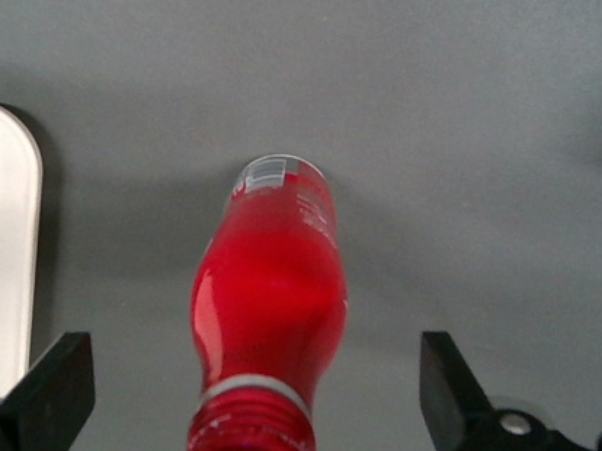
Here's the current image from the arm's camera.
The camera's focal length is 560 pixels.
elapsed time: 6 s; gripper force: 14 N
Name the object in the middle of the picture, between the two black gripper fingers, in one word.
Bottle
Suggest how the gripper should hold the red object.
Grip its sides gently but firmly.
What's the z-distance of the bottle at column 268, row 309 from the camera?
0.154 m
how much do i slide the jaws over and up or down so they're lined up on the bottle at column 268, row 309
Right 0.005 m and up 0.010 m
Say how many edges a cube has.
Twelve edges
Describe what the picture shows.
A red bottle is on a plain grey surface between two black gripper fingers, with part of a white object with a rounded corner at the left edge.
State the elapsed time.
The elapsed time is 6 seconds.
